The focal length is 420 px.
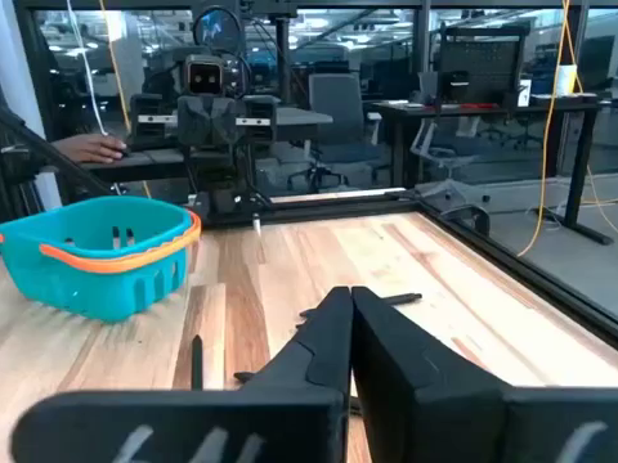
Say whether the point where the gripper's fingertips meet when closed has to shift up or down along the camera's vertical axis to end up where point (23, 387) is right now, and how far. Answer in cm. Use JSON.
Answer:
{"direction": "down", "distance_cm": 12.0}

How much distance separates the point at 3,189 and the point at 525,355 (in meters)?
0.789

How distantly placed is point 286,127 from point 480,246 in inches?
30.79

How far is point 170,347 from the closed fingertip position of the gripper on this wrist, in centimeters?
36.1

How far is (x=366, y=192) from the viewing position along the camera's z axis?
968 millimetres

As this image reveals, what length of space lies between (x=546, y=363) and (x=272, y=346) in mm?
261

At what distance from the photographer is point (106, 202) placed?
613mm

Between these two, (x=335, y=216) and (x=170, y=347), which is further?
(x=335, y=216)

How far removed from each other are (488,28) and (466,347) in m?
2.408

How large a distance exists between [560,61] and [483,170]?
4.942ft

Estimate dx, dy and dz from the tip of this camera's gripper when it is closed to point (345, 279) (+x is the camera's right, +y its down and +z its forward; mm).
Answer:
(38, 46, 452)

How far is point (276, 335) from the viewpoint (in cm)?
44.1

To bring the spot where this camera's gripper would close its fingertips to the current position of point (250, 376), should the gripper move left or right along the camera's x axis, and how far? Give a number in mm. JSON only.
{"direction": "left", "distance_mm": 63}

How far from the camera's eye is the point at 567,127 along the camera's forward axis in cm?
369.3

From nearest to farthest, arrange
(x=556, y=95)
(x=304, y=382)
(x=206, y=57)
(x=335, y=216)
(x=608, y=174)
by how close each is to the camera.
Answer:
1. (x=304, y=382)
2. (x=206, y=57)
3. (x=335, y=216)
4. (x=556, y=95)
5. (x=608, y=174)

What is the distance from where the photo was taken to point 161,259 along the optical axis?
0.468m

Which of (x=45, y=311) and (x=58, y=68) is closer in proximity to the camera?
(x=45, y=311)

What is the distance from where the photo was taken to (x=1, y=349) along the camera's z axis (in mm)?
424

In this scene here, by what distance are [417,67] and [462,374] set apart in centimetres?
392.8

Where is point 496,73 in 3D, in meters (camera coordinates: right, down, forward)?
(1.075, -0.905, 2.385)

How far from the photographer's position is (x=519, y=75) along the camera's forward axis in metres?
2.376

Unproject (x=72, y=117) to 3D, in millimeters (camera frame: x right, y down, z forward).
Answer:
(-1889, -911, 3327)

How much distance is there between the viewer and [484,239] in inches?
26.21

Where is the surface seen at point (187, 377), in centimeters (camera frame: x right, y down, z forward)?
(-11.1, 13.3, 37.8)

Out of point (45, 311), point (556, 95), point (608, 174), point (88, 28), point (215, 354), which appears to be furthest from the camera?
point (608, 174)

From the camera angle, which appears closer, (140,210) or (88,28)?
(140,210)

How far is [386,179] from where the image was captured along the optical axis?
132.75 inches
